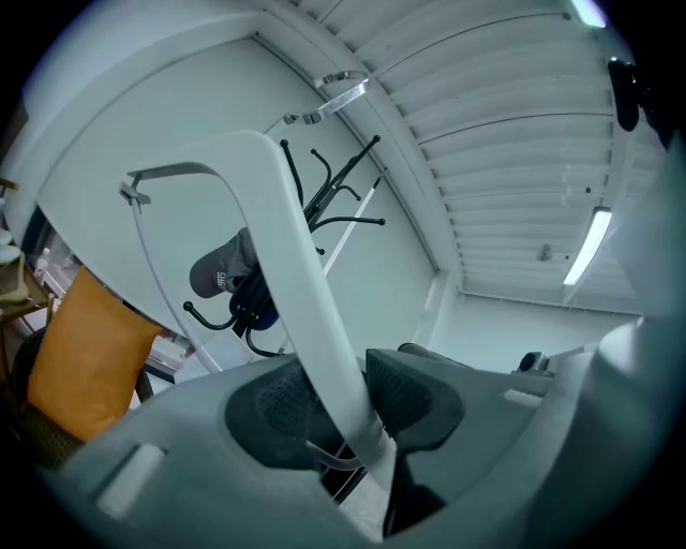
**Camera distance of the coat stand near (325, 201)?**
0.47m

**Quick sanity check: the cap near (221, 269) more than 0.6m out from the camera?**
No

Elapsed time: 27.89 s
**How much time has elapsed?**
The elapsed time is 27.89 s.

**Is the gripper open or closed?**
Partly open

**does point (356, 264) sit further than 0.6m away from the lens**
Yes

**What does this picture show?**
A tilted fisheye view of a room with pale walls and a ribbed ceiling, showing a black coat stand with a grey cap on it, an orange cushion-like object, and a curved white bar in front of the gripper.

